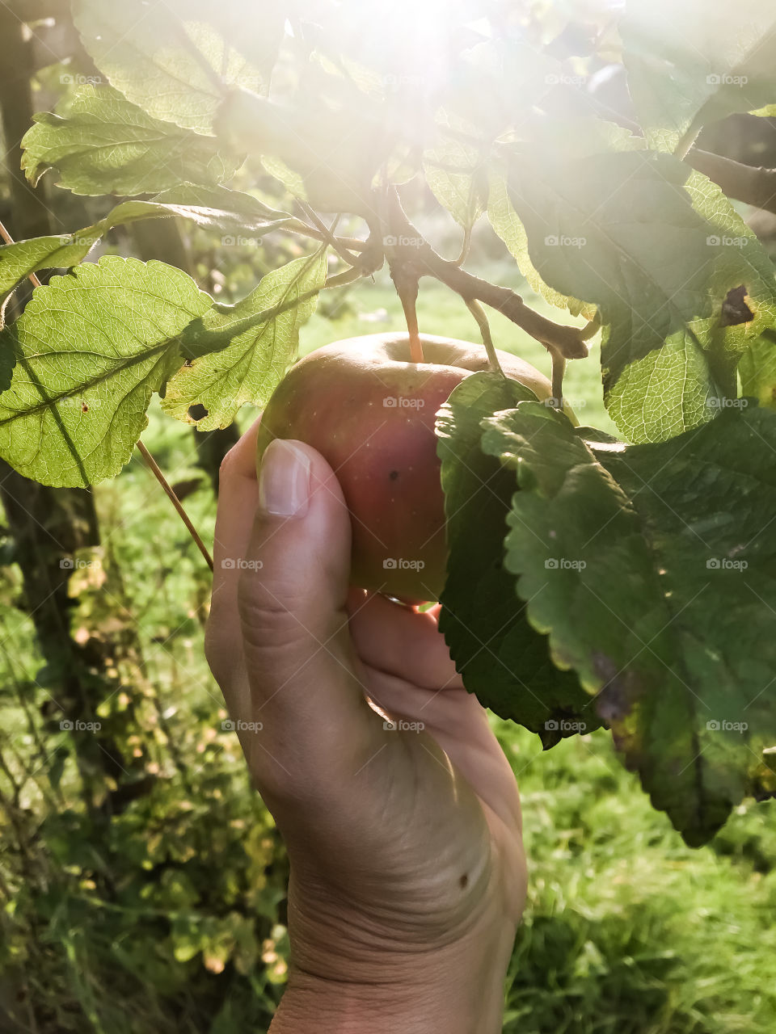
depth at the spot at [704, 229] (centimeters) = 23.8
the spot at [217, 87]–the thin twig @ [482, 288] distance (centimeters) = 7.3
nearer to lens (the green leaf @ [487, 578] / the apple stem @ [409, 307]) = green leaf
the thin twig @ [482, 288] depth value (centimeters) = 26.0
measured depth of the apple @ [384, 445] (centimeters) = 27.8
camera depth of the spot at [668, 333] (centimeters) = 24.8
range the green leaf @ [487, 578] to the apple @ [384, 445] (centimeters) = 5.6
